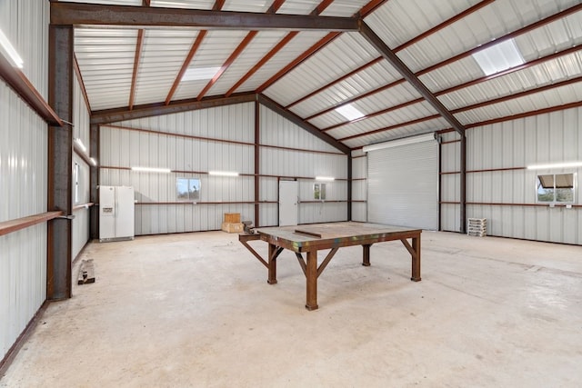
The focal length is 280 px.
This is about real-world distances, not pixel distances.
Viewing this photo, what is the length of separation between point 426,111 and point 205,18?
30.7 ft

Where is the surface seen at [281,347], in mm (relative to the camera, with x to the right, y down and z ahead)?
(-97, 1560, 2891)

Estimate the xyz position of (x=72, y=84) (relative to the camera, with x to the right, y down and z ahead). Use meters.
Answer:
(-3.36, -1.68, 4.38)

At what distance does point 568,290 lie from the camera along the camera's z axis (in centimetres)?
469

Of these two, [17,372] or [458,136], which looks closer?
[17,372]

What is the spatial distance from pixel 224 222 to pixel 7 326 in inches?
382

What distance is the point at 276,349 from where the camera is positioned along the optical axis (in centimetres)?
286

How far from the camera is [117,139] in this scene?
405 inches

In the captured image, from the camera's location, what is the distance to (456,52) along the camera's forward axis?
8258mm

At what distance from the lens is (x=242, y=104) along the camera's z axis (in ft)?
42.7

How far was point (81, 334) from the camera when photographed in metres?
3.15

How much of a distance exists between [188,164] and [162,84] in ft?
11.5

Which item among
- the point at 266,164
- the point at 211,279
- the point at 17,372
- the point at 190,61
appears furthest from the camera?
the point at 266,164

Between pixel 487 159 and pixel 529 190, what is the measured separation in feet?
5.82

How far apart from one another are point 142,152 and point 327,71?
754 cm

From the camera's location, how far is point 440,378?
2395mm

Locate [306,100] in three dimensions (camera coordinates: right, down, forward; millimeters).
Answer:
(718, -4225, 12844)

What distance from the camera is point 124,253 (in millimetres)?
7484

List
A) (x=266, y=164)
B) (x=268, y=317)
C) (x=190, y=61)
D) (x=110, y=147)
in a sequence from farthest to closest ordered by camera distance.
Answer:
(x=266, y=164) → (x=110, y=147) → (x=190, y=61) → (x=268, y=317)

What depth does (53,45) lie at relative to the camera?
13.6 ft

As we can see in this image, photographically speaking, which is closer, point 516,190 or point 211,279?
point 211,279

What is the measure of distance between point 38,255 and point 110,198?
6.30 m
